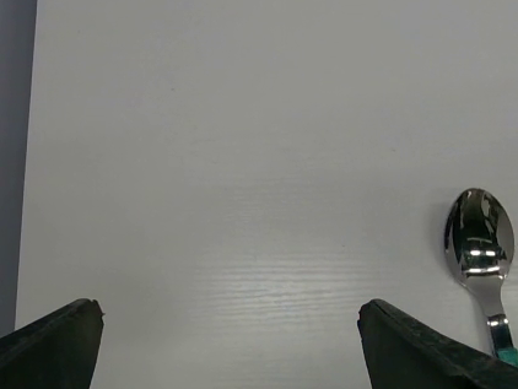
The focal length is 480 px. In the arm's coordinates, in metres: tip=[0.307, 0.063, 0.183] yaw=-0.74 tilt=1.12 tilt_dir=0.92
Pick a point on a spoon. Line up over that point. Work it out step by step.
Spoon: at (479, 230)
Where the gripper would land: (283, 334)
Gap right in the image ≈ 0.119 m
Gap up in the image ≈ 0.057 m
Image right, in the arm's axes = (cos(yaw), sin(yaw)) = (cos(-0.74), sin(-0.74)) = (0.738, -0.674)
Image up, in the arm's axes = (-sin(yaw), cos(yaw)) = (0.674, 0.738)
Move = gap right * image right + gap up * image up = 0.119 * (0.738, -0.674) + 0.057 * (0.674, 0.738) = (0.126, -0.038) m
Target = tip + move = (0.307, 0.063) + (0.126, -0.038) = (0.433, 0.025) m
Distance to move = sqrt(0.126^2 + (-0.038)^2) = 0.132 m
Lined up already (within 0.02 m)? 0.132 >= 0.02, so no
